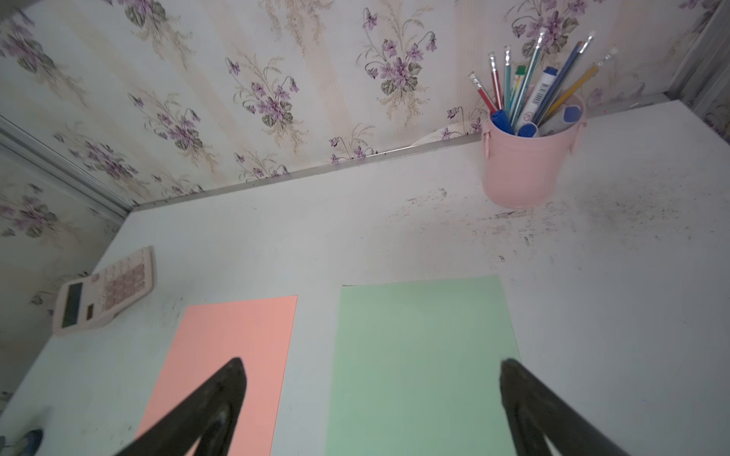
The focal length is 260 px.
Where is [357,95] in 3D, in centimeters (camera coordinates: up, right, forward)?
(22.9, -1.9, 48.1)

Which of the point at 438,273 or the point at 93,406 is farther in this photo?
the point at 93,406

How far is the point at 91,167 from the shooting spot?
60.1 centimetres

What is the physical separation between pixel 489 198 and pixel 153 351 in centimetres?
56.2

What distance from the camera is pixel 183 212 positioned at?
583 mm

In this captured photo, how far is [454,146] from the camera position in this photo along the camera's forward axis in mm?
461

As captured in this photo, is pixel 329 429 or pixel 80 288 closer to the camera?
pixel 329 429

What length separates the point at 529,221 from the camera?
34.6cm

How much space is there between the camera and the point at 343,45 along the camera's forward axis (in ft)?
1.382

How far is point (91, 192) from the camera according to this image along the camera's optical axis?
0.626 metres

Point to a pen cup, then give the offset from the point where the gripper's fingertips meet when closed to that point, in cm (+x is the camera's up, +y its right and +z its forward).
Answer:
[521, 170], offset (11.5, 18.8, 21.8)

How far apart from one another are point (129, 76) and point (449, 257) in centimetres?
60.4

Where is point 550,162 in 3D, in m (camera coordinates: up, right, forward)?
(0.070, 0.214, 0.300)

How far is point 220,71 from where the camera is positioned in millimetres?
440

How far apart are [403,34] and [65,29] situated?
51.5cm

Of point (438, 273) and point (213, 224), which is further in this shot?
point (213, 224)

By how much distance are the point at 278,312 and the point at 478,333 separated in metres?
0.271

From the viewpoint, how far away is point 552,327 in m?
0.276
